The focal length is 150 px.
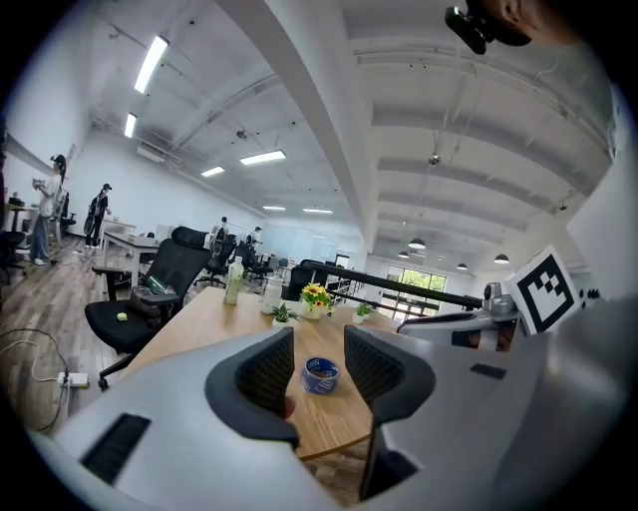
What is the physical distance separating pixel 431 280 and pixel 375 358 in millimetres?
6823

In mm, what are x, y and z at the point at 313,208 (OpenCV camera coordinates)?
(-225, -1847, 5696)

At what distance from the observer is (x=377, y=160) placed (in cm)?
307.4

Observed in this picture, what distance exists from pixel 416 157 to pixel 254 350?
13.007 ft

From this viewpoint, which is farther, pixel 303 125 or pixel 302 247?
pixel 302 247

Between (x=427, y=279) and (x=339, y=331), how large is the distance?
6242mm

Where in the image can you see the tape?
(321, 375)

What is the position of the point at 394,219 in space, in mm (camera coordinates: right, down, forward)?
(2730, -1329, 5075)

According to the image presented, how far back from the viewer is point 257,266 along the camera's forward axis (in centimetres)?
415.8

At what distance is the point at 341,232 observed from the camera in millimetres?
5633

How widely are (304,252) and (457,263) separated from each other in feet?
20.500

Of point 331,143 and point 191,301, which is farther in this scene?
point 331,143

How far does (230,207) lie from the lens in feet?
16.947

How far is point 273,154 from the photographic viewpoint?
2.498 meters

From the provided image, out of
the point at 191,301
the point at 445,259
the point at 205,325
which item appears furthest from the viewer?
the point at 445,259

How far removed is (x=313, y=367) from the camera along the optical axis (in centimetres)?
33.6

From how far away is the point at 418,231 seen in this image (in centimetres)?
522.6

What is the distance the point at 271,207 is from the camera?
6.126 meters
